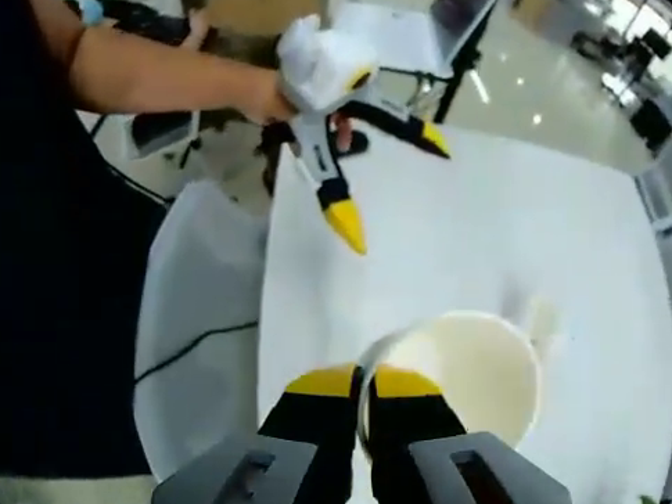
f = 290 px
The vector from the laptop at pixel (435,25) to the white chair at pixel (198,301) has a length of 73 cm.
From where the picture was taken, the white chair at pixel (198,301) is about 36 cm away.
Relative to the camera, the surface at (467,288) sits at a depth of 47 cm.
The surface at (543,61) lies at a distance from the surface at (384,17) of about 379 cm.
Measured from the camera, the laptop at pixel (435,25) is 50 cm away.
